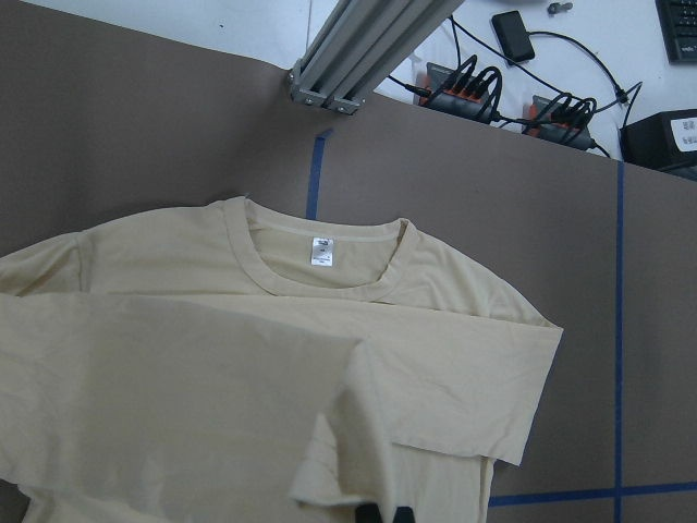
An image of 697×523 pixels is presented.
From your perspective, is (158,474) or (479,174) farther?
(479,174)

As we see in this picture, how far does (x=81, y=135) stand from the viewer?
1.318 ft

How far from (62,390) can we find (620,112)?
2.752 feet

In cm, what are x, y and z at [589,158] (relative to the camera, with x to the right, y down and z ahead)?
(29.5, -13.0, 62.0)

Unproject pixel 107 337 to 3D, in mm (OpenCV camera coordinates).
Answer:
(-185, 56, 389)

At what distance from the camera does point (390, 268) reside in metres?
0.496

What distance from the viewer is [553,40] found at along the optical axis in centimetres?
76.4

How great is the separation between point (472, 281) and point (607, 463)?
27.0cm

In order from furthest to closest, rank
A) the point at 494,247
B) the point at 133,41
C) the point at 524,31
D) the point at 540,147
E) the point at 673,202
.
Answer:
the point at 524,31 > the point at 673,202 > the point at 540,147 > the point at 494,247 > the point at 133,41

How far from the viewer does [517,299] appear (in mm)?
551

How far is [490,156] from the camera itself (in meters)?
0.562

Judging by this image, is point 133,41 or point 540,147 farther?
point 540,147

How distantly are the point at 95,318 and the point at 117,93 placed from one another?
185 millimetres

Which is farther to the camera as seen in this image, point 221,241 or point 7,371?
point 221,241

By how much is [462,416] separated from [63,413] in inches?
13.79

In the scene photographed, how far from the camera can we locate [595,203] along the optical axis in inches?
24.24

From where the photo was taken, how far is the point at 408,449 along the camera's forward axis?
0.477m

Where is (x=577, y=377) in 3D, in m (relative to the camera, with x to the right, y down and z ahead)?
(0.259, 0.128, 0.573)

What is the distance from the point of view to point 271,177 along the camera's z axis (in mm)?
460

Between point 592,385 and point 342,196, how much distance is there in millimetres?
364

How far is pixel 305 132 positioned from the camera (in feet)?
1.566

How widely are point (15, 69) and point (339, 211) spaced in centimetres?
28.4

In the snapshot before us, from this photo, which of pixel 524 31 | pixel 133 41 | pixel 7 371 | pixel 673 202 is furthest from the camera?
pixel 524 31
